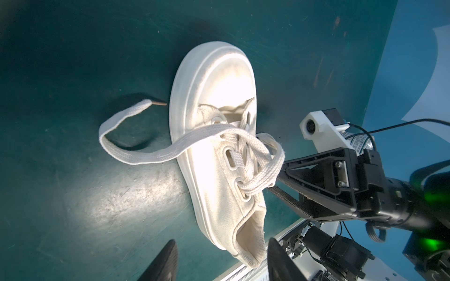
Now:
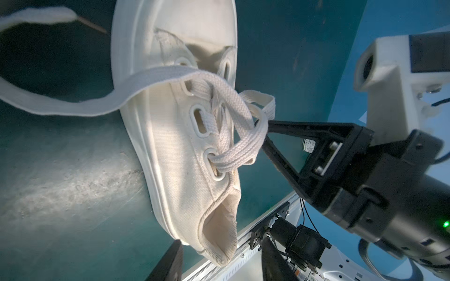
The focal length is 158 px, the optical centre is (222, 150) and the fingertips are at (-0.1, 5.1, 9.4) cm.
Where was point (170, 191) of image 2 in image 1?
[211, 208]
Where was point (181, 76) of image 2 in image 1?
[216, 133]
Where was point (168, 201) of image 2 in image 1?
[209, 215]
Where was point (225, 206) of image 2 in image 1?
[254, 219]
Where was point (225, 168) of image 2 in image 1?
[250, 192]
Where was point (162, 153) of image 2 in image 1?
[204, 180]
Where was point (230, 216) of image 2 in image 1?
[258, 227]
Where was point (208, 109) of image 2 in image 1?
[236, 149]
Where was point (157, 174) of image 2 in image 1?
[201, 196]
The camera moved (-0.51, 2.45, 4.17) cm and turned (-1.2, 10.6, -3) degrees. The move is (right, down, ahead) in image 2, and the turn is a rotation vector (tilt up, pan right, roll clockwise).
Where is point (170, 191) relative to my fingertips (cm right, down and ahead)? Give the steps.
In image 1: (211, 208)
Lens distortion: small, but non-square pixels can throw off triangulation
Depth ≈ 13.4 cm
Right of the camera ≈ -4.4 cm
Down from the camera ≈ 3.2 cm
From the fingertips = (right, down, depth) - fingertips = (-4.4, 3.2, 13.4) - (-0.1, 5.1, 9.4) = (-4.3, -1.9, 4.0) cm
Between the fingers? no
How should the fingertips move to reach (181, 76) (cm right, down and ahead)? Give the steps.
In image 1: (216, 133)
Lens distortion: small
With the camera's turn undone = (216, 133) rotated by (1.2, -10.6, 3) degrees = (187, 128)
Parallax in y = 128 - 76 = 52 px
Pixels from centre = 128 - 150 = -22 px
Depth = (focal length · move down - pixels from centre · move ahead) / parallax = (158 · 2.45 - (-22) · 4.17) / 52 = (387.1 - (-91.74)) / 52 = 478.84 / 52 = 9.2 cm
Right of the camera ≈ -2.4 cm
Down from the camera ≈ -4.1 cm
From the fingertips = (right, down, depth) - fingertips = (-2.4, -4.1, 9.2) - (-0.1, 5.1, 9.4) = (-2.3, -9.2, -0.2) cm
Between the fingers? no
